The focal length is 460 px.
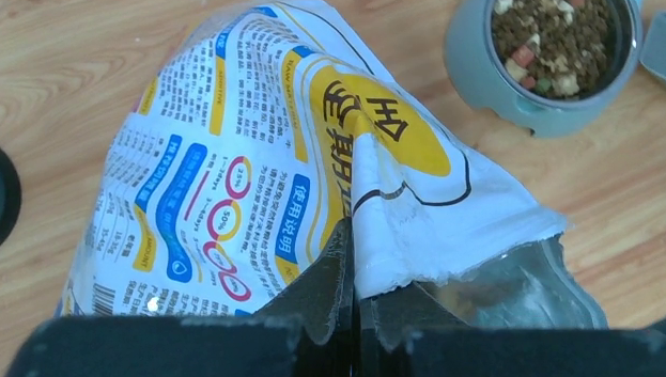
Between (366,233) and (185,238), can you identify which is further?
(185,238)

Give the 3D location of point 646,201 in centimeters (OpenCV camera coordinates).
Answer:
(28.6, 1.2, 40.3)

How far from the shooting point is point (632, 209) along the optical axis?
1.320 ft

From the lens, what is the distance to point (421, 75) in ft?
1.320

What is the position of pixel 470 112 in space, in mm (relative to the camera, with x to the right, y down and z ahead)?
(123, -67, 402)

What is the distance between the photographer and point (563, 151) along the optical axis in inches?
15.86

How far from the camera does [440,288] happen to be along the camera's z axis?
13.2cm

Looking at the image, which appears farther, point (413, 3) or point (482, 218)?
point (413, 3)

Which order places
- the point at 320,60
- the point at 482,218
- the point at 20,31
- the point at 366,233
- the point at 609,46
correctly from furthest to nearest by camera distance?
the point at 20,31 → the point at 609,46 → the point at 320,60 → the point at 482,218 → the point at 366,233

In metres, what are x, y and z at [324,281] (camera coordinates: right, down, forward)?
(-0.002, 0.019, 0.094)

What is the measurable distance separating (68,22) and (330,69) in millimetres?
330

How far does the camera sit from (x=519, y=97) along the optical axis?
35.5 cm

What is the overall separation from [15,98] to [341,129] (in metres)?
0.359

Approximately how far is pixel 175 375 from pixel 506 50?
38.1 centimetres

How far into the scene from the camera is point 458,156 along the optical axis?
0.166 m

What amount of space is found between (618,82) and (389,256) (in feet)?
1.117

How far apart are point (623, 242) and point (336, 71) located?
0.361 m

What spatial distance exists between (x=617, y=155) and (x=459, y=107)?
0.504ft

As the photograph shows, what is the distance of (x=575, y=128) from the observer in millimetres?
395

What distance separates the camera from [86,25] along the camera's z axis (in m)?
0.395

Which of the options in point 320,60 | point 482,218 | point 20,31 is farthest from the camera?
point 20,31

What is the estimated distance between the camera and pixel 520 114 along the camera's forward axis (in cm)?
36.8

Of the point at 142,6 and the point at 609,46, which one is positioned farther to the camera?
the point at 142,6
